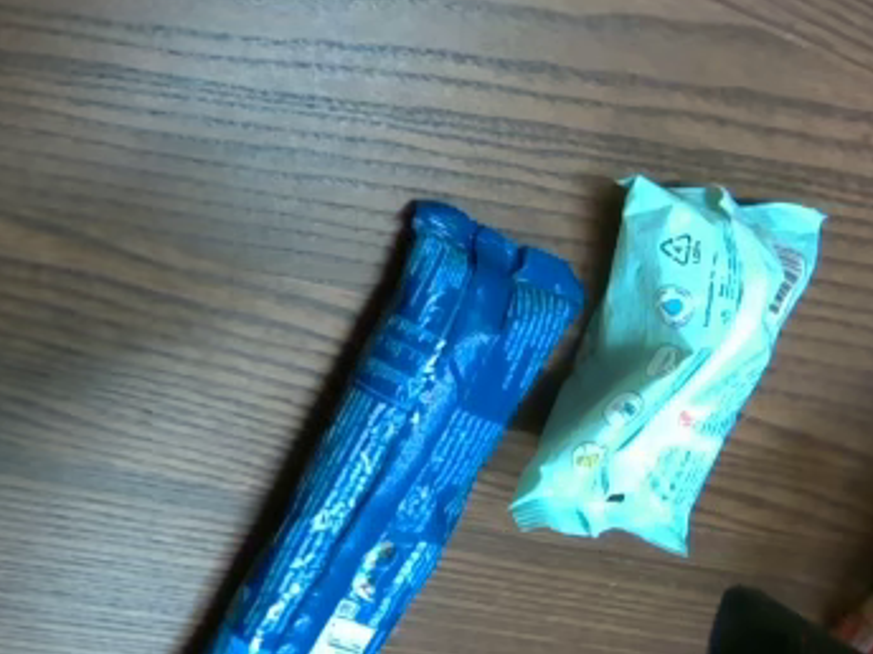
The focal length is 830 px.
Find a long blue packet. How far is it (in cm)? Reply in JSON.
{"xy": [493, 297], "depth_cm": 24.9}
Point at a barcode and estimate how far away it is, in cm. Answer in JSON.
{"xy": [346, 634], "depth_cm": 26.9}
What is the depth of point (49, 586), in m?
0.267
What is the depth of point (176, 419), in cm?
26.0
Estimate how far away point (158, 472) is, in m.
0.264
